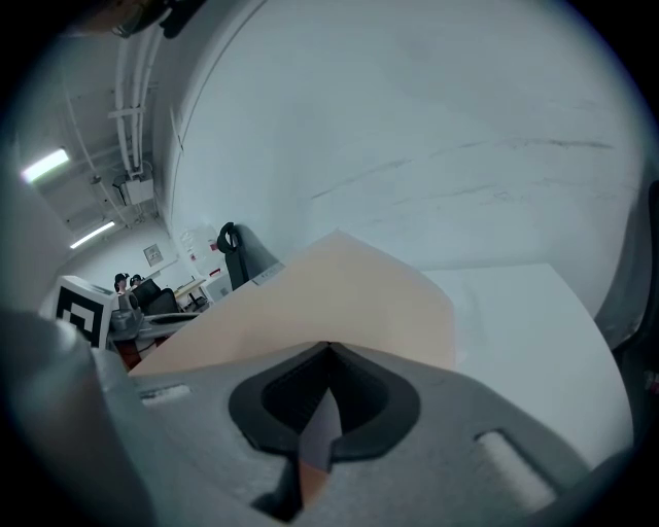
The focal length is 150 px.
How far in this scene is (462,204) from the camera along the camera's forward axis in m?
0.31

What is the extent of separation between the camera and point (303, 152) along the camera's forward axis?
470 mm

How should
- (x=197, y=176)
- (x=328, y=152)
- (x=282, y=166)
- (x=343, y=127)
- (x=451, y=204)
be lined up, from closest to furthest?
(x=451, y=204) → (x=343, y=127) → (x=328, y=152) → (x=282, y=166) → (x=197, y=176)

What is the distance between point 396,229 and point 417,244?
76 mm

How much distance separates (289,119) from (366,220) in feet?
1.50

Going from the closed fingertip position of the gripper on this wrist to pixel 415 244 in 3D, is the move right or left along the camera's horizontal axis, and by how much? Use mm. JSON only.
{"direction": "right", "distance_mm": 258}

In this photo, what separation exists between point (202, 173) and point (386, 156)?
4.325 ft

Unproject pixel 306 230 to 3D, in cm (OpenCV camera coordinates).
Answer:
(-10.0, -13.2, 62.4)

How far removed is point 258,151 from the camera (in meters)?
0.56

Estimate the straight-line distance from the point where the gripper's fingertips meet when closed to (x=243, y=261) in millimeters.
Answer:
794

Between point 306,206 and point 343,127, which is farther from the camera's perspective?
point 306,206

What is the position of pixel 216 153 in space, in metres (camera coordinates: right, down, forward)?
(-0.694, -0.661, 0.702)

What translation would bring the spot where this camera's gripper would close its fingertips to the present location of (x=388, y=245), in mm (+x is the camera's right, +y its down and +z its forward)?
(190, -106, 365)

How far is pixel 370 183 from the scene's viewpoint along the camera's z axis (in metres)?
0.42

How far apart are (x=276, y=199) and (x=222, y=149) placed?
523 mm

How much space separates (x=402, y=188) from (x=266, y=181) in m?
0.56

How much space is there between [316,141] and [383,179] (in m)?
0.26

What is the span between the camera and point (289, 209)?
0.62m

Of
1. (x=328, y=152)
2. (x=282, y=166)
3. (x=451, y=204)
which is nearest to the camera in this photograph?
(x=451, y=204)

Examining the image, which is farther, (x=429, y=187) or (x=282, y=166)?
(x=282, y=166)

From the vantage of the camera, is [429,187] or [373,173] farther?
[373,173]

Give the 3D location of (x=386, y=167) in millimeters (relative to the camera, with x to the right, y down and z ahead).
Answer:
(153, -260, 372)

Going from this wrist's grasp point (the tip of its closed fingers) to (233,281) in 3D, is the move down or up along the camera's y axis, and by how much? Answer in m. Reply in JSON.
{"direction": "down", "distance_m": 0.084}

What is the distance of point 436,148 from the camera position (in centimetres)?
28.6

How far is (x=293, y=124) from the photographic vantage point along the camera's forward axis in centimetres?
42.9

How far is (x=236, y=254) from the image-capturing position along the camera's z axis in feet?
2.56

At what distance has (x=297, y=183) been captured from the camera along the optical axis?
1.785 feet
